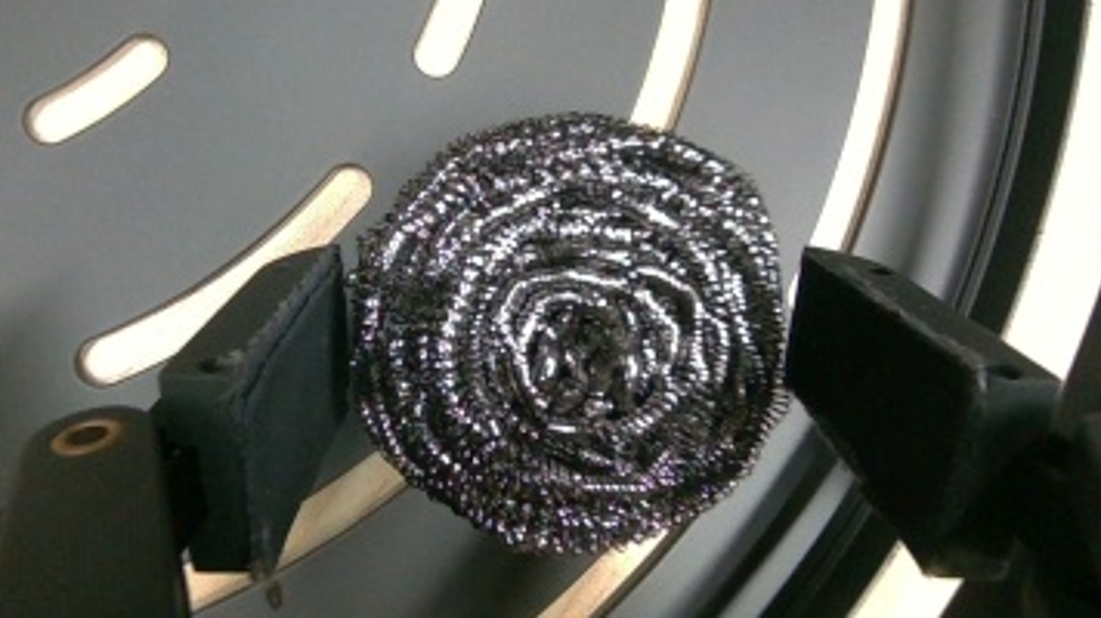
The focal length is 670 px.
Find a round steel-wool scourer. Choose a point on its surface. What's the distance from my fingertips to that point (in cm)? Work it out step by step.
Where the fingertips would meet: at (567, 292), depth ~ 11.4 cm
Round steel-wool scourer: at (567, 363), depth ~ 8.0 cm
Ahead = object depth - fingertip depth = 8.0 - 11.4 = -3.4 cm
Right of the fingertips ~ -0.3 cm
Down from the fingertips ~ 0.6 cm
Distance = sqrt(ahead**2 + right**2 + down**2) = sqrt((-3.4)**2 + (-0.3)**2 + 0.6**2) = 3.5 cm
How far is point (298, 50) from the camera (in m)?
0.117
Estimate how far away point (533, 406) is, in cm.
8.0
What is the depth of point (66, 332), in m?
0.111
